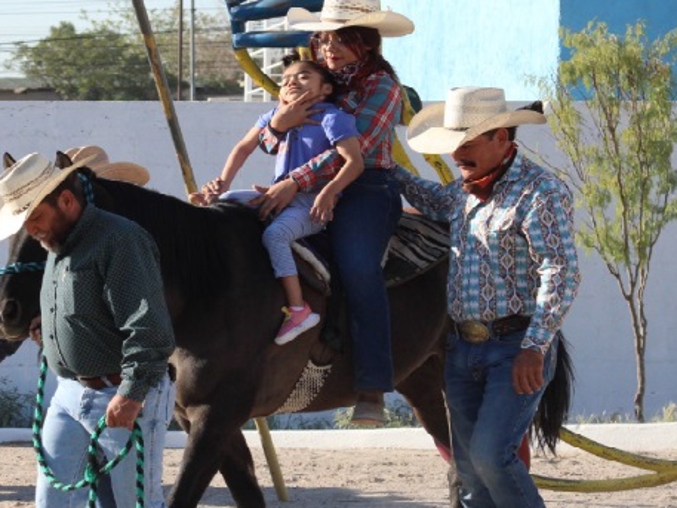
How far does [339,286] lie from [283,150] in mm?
595

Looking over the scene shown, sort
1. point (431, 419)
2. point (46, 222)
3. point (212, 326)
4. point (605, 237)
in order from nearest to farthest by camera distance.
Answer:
point (46, 222) < point (212, 326) < point (431, 419) < point (605, 237)

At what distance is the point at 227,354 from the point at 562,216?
179 centimetres

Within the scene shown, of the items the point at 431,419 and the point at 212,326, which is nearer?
the point at 212,326

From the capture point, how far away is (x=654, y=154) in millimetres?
20936

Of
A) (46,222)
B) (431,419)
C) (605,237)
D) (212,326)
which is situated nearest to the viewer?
(46,222)

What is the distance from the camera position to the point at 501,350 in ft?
31.1

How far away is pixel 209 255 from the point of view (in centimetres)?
1069

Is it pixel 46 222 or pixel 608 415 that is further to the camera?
pixel 608 415

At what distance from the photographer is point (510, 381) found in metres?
9.32

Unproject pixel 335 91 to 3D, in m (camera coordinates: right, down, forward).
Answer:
(-0.01, -0.64, 11.55)

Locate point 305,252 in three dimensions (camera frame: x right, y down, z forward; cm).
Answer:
(-12, -1, 1117)

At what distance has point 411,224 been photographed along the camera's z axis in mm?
12107

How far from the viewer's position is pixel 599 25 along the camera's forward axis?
71.8 ft

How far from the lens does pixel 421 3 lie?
1291 inches

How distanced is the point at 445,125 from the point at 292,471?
7843mm

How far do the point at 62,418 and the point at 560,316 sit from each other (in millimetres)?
1558

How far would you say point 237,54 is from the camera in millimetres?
14392

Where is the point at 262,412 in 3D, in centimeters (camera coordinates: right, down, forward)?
(-29, 60, 1114)

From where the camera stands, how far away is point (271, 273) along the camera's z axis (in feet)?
36.0

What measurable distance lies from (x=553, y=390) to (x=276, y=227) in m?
1.91

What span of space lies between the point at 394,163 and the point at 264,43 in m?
2.27

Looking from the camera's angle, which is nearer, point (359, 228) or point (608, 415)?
point (359, 228)
